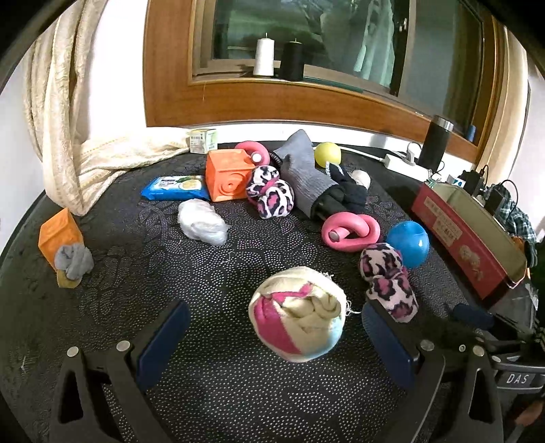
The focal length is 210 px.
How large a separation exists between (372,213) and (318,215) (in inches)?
4.16

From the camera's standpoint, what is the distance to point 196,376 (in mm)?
122

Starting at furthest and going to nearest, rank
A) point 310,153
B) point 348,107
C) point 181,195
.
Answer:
point 348,107, point 310,153, point 181,195

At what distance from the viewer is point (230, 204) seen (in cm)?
27.4

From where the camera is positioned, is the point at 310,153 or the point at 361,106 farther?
the point at 361,106

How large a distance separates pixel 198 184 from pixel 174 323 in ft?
0.73

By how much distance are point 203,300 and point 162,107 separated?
44.1 centimetres

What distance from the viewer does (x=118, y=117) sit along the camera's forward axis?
329mm

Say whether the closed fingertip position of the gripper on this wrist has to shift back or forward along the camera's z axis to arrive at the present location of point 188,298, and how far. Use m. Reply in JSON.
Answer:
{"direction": "forward", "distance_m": 0.040}

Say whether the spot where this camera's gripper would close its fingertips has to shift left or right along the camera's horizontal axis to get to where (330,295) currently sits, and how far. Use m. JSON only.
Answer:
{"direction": "right", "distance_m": 0.036}

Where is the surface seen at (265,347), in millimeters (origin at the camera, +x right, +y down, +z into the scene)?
(-8, 82, 146)

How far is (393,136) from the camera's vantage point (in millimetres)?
580

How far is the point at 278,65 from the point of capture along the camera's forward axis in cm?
38.0

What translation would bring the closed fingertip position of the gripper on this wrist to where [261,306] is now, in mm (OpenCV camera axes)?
(-9, 9, 2)

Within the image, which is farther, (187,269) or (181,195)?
(181,195)

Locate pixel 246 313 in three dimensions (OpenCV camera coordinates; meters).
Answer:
(-0.024, 0.061, 0.166)

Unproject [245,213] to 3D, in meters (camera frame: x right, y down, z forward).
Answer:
(-0.038, -0.033, 0.262)

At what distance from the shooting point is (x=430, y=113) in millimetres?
635

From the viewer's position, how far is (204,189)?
0.27 m

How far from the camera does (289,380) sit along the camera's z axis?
0.418 ft

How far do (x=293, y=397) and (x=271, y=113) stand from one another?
537 mm

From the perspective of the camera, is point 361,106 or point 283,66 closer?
point 283,66

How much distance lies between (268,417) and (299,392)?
2.9 centimetres

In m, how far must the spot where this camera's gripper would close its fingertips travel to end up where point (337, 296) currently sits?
0.04

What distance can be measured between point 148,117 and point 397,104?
76.6 centimetres

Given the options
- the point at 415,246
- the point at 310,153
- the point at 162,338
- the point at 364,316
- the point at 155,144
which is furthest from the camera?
the point at 155,144

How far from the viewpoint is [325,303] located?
127 millimetres
